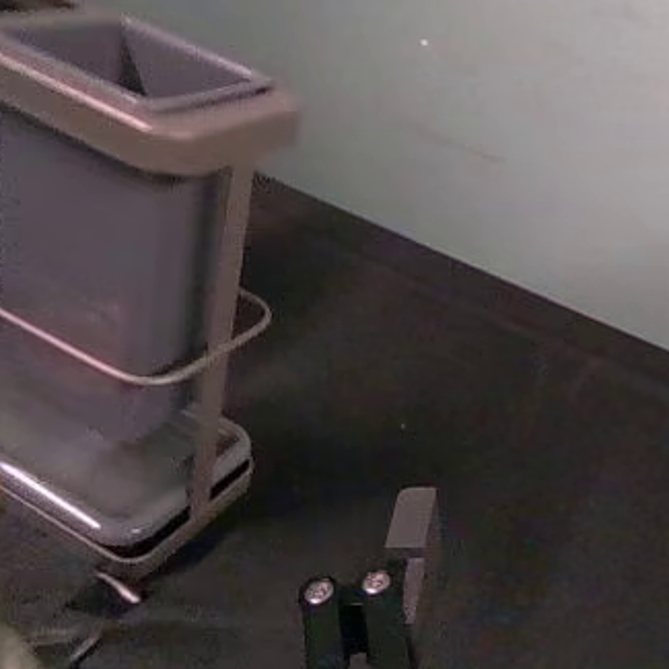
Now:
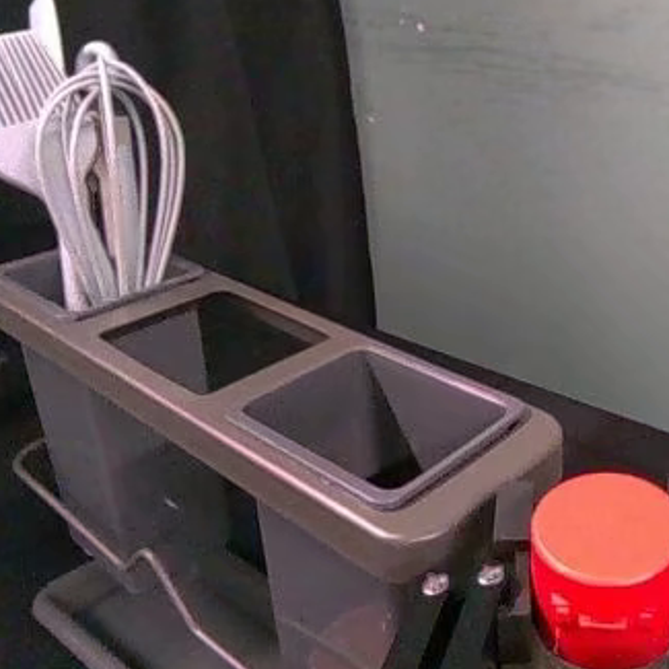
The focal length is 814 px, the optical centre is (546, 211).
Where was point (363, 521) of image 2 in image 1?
[126, 116]
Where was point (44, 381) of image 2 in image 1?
out of view
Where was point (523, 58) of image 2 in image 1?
out of view
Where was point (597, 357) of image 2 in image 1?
[310, 185]
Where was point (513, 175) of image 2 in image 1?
out of view
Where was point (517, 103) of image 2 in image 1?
out of view
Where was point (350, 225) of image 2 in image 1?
hidden
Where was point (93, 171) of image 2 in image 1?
out of view
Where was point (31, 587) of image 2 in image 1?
out of view
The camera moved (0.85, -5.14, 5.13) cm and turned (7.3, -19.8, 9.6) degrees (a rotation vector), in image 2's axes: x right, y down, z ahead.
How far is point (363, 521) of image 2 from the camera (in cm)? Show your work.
Match in image 1: (126, 116)
Lens distortion: small
With the camera's turn undone = (126, 116) rotated by (-7.3, 19.8, -9.6) degrees = (438, 267)
Disparity in y = 267 - 521 = -254 px
Pixels from centre = 267 - 211 = 56 px
Depth = (focal length * move down - pixels from centre * move ahead) / disparity = (814 * (-5.14) - 56 * 5.13) / (-254) = (-4183.96 - 287.28) / (-254) = -4471.24 / (-254) = 17.6 cm
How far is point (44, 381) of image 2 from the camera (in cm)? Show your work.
Match in image 1: out of view, so can't triangulate
Depth by eye ~ 29.8 cm
